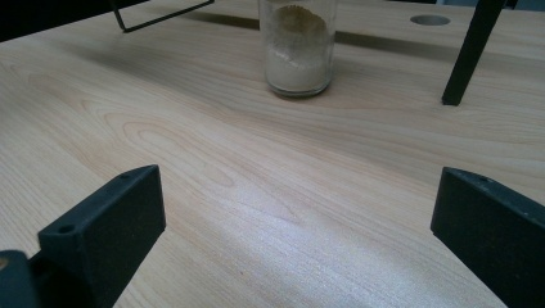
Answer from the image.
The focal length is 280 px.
The spot at 106,69 sits deeper in the scene than the spot at 289,109, by 3.3 inches.
The spot at 273,163 has a depth from the camera of 7.5 inches.
In this image, the depth of the spot at 276,208 is roughly 6.3 inches.
